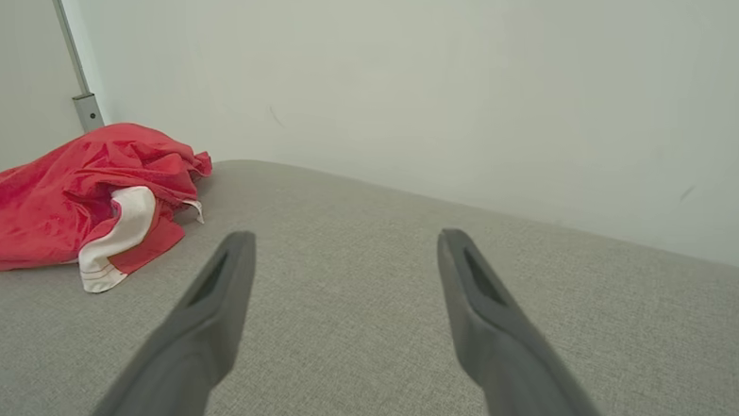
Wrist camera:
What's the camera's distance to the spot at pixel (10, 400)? The camera is 10.7 in from the spot at pixel (10, 400).
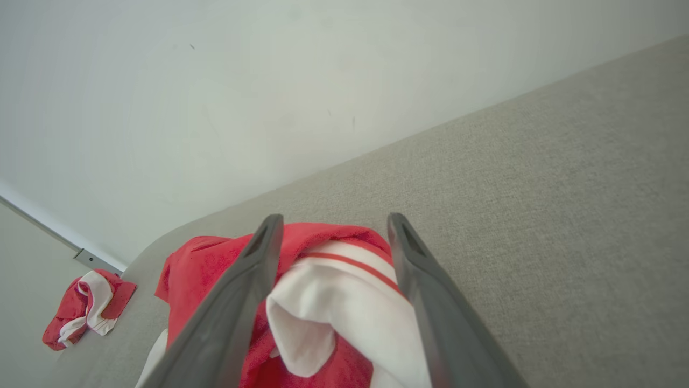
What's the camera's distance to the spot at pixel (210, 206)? The camera is 26.7 in from the spot at pixel (210, 206).
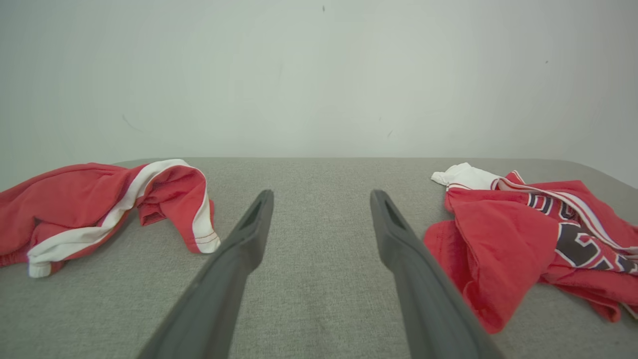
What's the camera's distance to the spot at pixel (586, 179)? The camera is 17.1 in from the spot at pixel (586, 179).
